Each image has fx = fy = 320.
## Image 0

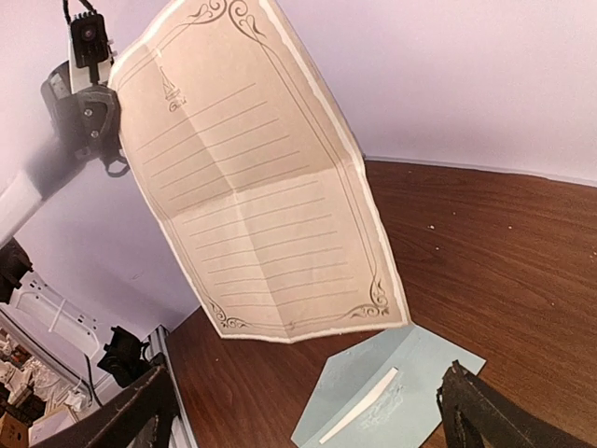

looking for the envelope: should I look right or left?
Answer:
Right.
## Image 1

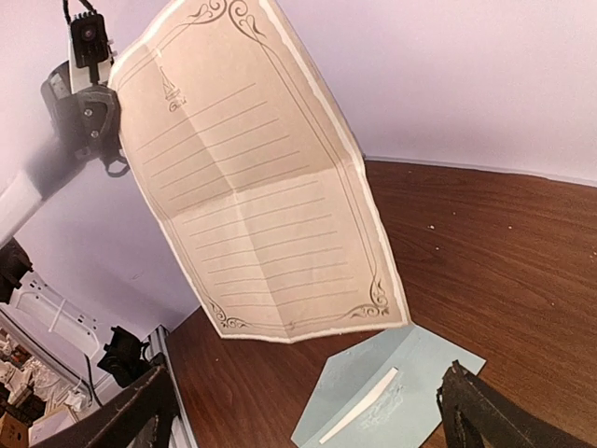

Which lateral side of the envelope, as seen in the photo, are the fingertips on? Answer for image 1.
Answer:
Left.
